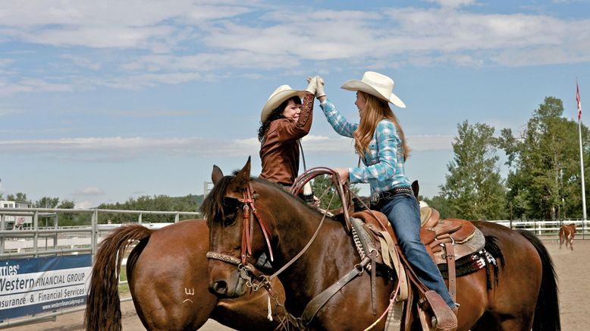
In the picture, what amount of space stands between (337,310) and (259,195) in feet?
3.19

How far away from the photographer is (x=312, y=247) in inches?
169

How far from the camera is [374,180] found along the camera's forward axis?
4.68 metres

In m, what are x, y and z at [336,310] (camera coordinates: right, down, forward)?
(0.28, 1.00, 4.20)

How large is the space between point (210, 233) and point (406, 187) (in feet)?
5.85

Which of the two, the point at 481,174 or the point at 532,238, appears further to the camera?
the point at 481,174

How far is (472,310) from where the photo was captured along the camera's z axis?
5.25 meters

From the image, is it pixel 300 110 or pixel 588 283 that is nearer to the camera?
pixel 300 110

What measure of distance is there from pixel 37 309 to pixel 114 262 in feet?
15.7

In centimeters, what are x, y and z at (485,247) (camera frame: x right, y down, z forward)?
(176, 75, 561)

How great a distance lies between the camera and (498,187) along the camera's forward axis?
54344 millimetres

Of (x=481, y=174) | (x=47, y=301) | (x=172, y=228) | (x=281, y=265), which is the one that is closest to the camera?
(x=281, y=265)

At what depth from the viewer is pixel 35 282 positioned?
10.0 metres

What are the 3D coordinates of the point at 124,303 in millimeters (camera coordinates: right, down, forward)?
(-4029, 3257, 14430)

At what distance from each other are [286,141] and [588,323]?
744cm

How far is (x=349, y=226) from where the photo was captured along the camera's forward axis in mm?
4504

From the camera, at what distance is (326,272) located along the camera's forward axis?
429 centimetres

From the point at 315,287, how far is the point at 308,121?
5.69 ft

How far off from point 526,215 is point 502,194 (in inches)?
292

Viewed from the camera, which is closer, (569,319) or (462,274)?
(462,274)

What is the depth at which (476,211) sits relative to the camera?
172 feet

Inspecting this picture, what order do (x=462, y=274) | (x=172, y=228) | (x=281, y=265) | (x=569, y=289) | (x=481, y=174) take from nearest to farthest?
1. (x=281, y=265)
2. (x=462, y=274)
3. (x=172, y=228)
4. (x=569, y=289)
5. (x=481, y=174)

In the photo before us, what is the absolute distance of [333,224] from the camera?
4.55 meters
